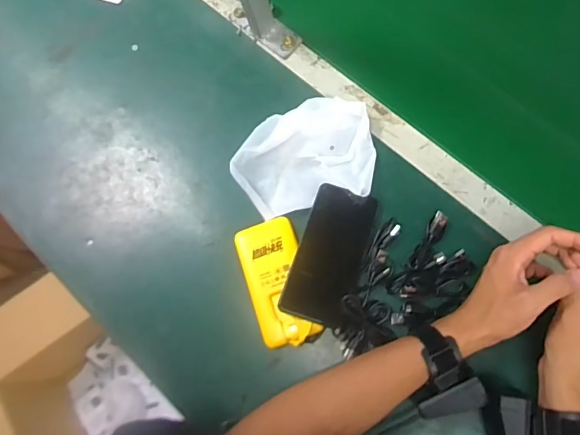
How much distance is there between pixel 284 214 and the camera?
1.742ft

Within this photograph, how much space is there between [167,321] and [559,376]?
416mm

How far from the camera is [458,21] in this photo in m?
0.721

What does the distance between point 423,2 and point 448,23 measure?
56 millimetres

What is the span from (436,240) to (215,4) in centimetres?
44.1

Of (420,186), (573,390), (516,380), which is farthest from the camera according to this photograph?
(420,186)

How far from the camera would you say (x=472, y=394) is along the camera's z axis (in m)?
0.425

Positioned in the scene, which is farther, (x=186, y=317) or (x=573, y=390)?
(x=186, y=317)

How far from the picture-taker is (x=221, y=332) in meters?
0.521

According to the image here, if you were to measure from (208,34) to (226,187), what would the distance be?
0.744 feet

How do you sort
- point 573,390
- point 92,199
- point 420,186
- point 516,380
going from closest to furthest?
point 573,390 → point 516,380 → point 420,186 → point 92,199

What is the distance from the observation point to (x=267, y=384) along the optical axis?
49.3 cm

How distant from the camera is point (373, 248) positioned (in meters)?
0.501

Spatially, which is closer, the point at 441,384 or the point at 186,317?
the point at 441,384

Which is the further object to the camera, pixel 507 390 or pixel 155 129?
pixel 155 129

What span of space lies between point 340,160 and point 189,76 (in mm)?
244

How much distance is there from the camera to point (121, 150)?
0.592 metres

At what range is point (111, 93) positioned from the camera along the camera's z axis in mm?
616

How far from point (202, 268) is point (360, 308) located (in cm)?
19.4

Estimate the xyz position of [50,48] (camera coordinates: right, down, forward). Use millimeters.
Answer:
(-331, -234, 644)

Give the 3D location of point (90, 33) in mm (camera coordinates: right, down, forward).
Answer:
(-277, -258, 646)

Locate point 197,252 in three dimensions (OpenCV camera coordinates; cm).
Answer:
(-11.1, 4.3, 54.6)

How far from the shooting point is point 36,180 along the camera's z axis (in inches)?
23.39
